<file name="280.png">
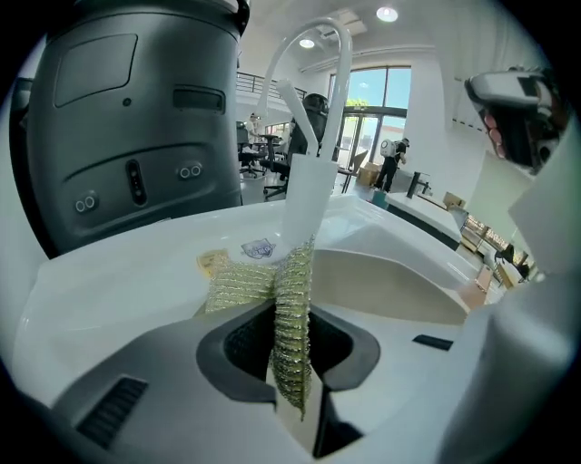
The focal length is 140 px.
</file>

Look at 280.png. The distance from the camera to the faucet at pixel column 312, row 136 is 143 millimetres.
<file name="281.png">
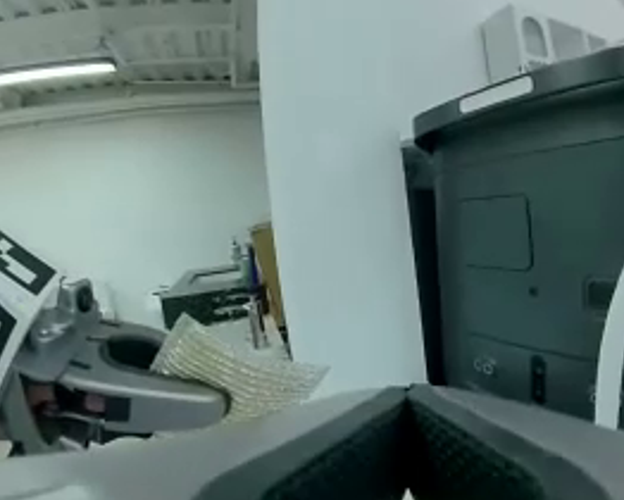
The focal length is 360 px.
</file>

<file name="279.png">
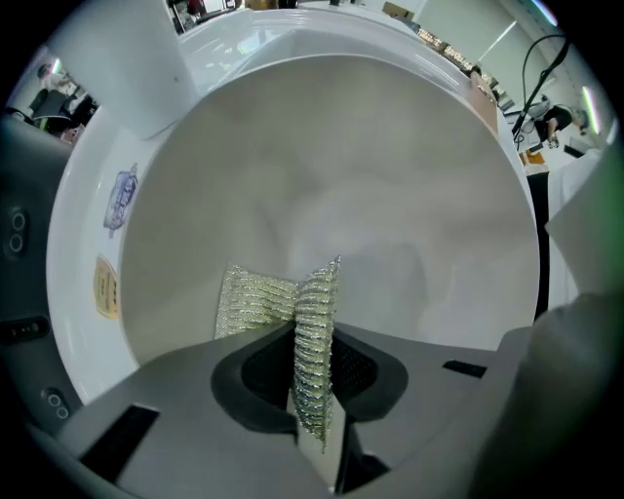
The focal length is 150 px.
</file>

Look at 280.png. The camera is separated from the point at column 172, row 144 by 193 millimetres.
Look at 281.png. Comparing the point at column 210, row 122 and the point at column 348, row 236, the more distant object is the point at column 210, row 122.
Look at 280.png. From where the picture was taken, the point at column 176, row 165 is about 219 millimetres away.
